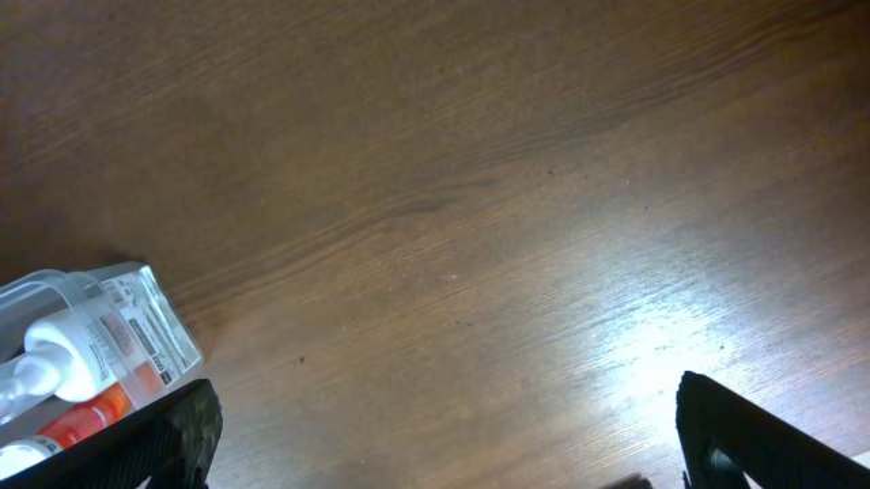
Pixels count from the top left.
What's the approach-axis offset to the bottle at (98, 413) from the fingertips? 15.4cm
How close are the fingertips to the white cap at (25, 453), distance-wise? 30.1cm
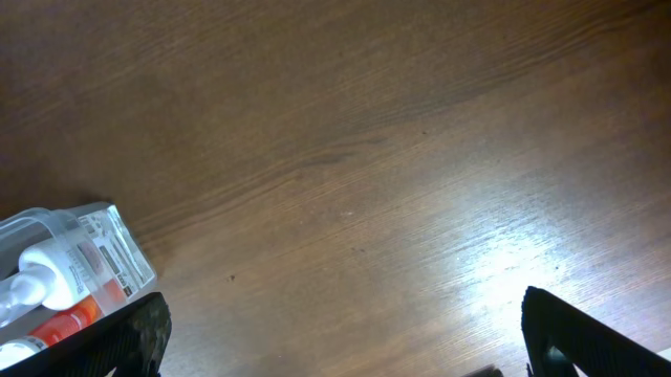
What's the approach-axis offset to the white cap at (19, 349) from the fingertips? 10.9cm
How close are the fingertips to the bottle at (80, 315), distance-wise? 32.6cm
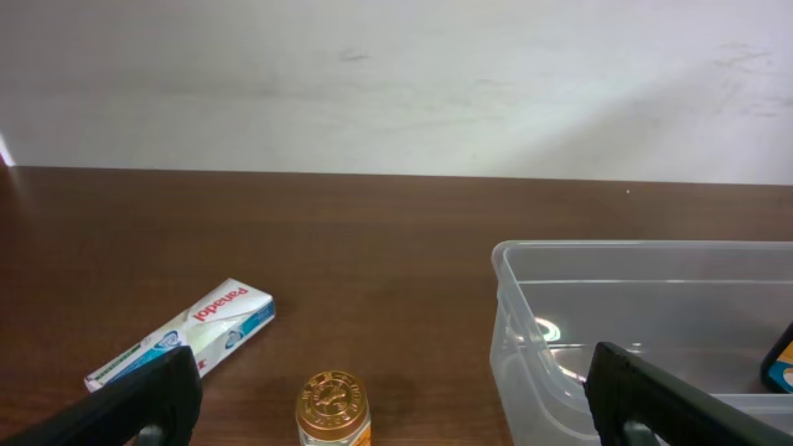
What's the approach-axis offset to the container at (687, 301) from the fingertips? 18.5cm
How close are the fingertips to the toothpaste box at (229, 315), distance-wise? 25.5cm
